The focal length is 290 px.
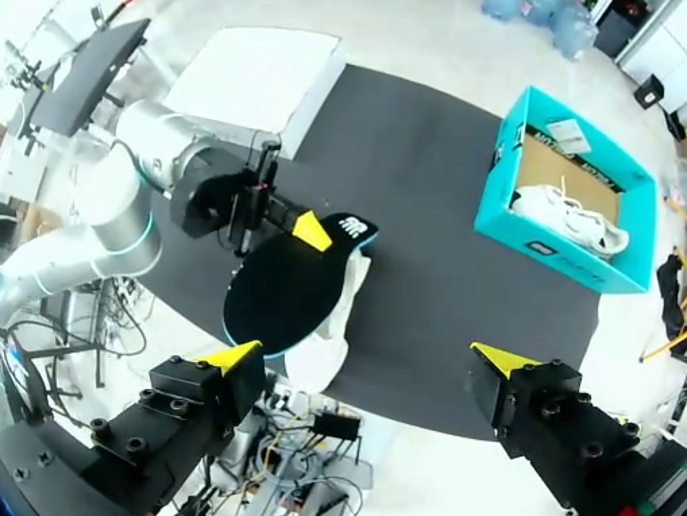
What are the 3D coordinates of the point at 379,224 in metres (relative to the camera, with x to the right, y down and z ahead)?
(0.070, -0.064, 0.544)

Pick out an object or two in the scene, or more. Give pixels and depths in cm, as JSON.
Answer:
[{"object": "shoe", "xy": [315, 351], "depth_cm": 45.6}]

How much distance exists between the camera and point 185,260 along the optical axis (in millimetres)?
581

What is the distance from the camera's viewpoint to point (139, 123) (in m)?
0.285

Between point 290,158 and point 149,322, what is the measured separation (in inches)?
56.95

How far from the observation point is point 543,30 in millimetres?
1347

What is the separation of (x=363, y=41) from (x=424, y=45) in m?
0.398

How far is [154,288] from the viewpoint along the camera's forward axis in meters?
0.585

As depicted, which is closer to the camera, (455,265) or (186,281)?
(455,265)

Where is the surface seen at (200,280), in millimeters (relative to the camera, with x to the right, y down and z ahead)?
(-314, 50, 571)

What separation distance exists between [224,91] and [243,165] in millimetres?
369

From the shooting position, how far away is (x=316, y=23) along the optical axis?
1.521 m

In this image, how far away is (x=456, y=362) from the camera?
501mm

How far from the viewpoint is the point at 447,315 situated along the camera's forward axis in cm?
51.3

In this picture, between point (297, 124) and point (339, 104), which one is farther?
point (339, 104)

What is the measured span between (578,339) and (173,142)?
2.729 feet

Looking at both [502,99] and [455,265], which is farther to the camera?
[502,99]

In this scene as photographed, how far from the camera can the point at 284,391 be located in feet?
3.693
